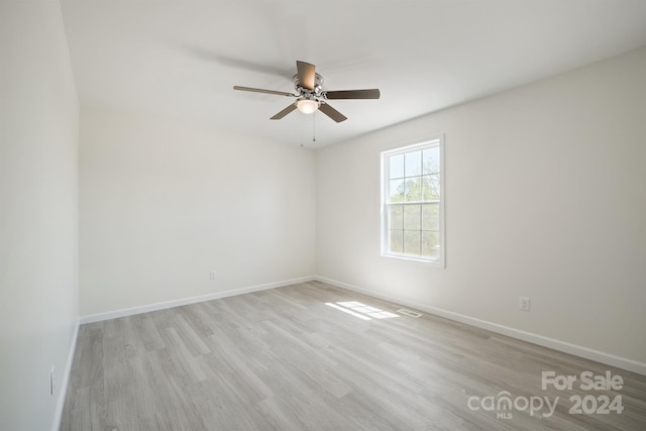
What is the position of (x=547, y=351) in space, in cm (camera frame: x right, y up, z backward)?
(213, -129, -261)

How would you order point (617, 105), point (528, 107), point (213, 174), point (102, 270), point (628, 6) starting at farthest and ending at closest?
point (213, 174) > point (102, 270) > point (528, 107) > point (617, 105) > point (628, 6)

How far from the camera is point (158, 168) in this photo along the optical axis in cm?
382

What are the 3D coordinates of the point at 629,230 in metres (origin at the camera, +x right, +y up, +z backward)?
(2.56, -0.13, -2.29)

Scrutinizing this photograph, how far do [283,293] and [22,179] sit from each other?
3.83m

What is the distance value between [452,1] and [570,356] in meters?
3.13

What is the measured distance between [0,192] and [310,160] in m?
4.83

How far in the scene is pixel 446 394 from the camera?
201 centimetres

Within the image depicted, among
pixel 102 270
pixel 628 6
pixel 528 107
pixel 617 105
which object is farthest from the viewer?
pixel 102 270

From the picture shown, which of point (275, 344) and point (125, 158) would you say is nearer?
point (275, 344)

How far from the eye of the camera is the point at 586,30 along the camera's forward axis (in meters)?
2.05

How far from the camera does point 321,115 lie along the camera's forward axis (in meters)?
3.62

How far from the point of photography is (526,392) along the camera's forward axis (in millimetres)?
2029

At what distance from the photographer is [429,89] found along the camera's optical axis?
9.67 feet

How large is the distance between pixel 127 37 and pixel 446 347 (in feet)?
12.6

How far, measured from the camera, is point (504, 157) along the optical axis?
3.00 m

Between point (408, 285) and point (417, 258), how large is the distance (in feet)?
1.31

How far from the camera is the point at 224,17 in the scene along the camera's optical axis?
191 centimetres

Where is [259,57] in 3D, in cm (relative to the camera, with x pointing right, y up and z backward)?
(-54, 135, -235)

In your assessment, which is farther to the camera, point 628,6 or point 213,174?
point 213,174

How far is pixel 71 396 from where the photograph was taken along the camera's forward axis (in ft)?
6.54

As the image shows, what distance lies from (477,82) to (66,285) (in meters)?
4.22
